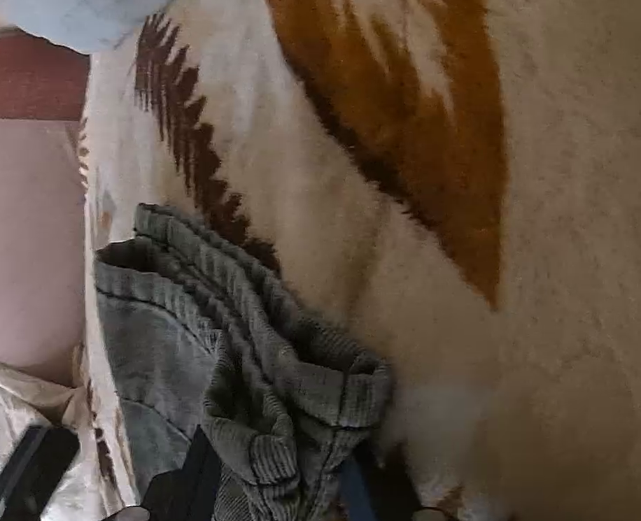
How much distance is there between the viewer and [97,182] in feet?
1.166

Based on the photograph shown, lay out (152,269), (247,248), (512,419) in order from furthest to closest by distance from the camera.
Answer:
(152,269)
(247,248)
(512,419)

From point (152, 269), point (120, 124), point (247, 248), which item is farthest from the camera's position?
point (120, 124)

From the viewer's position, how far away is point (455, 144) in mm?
88

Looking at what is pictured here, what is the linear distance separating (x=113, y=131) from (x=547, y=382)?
0.333 m

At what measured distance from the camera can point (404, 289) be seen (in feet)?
0.325

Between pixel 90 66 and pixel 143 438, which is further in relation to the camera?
pixel 90 66

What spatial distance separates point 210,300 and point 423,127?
3.54 inches

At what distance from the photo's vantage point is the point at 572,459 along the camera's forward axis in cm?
6.4

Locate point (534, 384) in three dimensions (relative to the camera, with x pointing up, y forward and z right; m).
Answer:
(-0.022, 0.073, 0.042)

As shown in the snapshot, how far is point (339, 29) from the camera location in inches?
4.44

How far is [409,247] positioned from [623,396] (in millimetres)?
57

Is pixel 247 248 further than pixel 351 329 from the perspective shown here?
Yes

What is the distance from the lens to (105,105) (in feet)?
1.075

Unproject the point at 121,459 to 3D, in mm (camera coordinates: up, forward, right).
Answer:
(-188, 348, -191)

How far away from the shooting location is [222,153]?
16.9 centimetres

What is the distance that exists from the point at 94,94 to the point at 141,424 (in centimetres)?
33.7

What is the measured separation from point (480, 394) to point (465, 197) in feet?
0.134

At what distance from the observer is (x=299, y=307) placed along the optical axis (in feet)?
0.412

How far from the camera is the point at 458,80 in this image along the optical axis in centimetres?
8.5

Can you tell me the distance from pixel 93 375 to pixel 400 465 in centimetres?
43.4

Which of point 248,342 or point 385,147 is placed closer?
point 385,147

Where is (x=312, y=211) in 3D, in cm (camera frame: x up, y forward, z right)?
(1.4, 12.6, -0.2)
